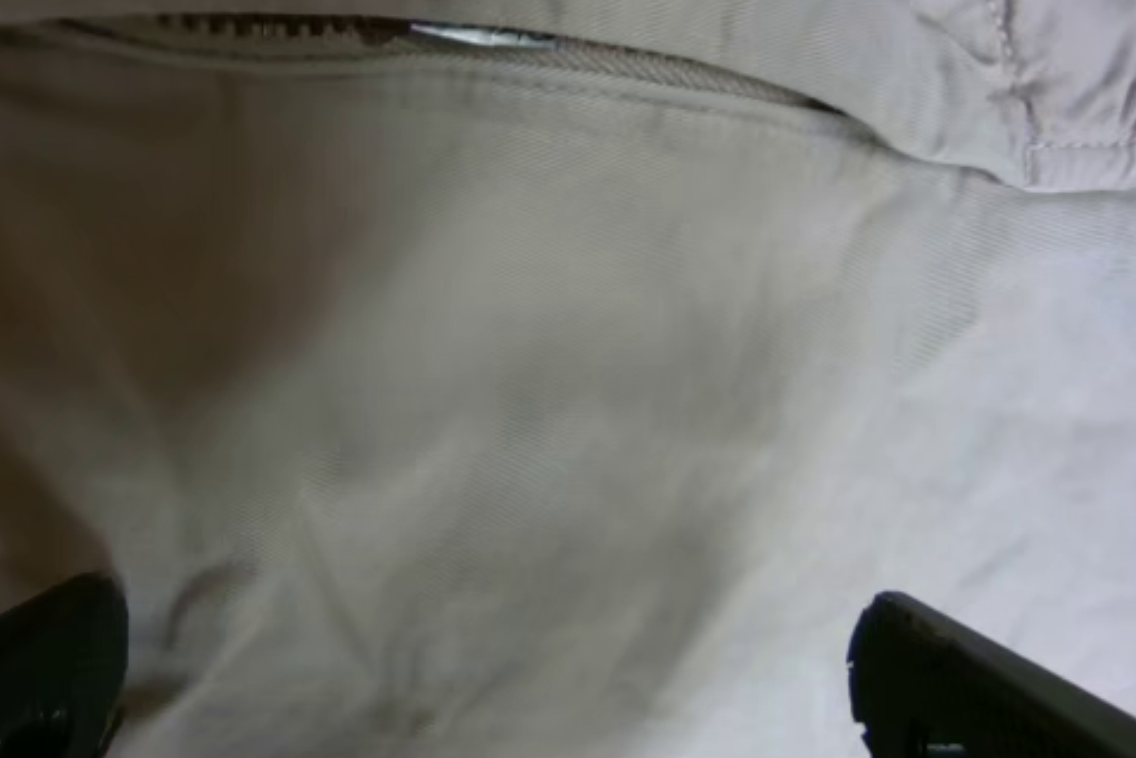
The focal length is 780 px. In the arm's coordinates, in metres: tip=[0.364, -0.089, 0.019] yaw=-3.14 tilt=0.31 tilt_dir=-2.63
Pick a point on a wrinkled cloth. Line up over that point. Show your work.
Wrinkled cloth: at (505, 371)
Going straight down, the gripper lands at: (440, 513)
Error right in the picture ≈ 0.010 m
Error up in the picture ≈ 0.023 m
Picture right, in the arm's axes = (cos(yaw), sin(yaw)) = (cos(-3.14), sin(-3.14)) = (-1.000, -0.002)
Picture up, in the arm's axes = (-sin(yaw), cos(yaw)) = (0.002, -1.000)
Move = error right × picture right + error up × picture up = 0.010 × (-1.000, -0.002) + 0.023 × (0.002, -1.000) = (-0.010, -0.023) m
Goal = tip + move = (0.364, -0.089) + (-0.010, -0.023) = (0.354, -0.112) m
Distance to move = √((-0.010)² + (-0.023)²) = 0.025 m
Lined up already (within 0.02 m)? 0.025 ≥ 0.02, so no
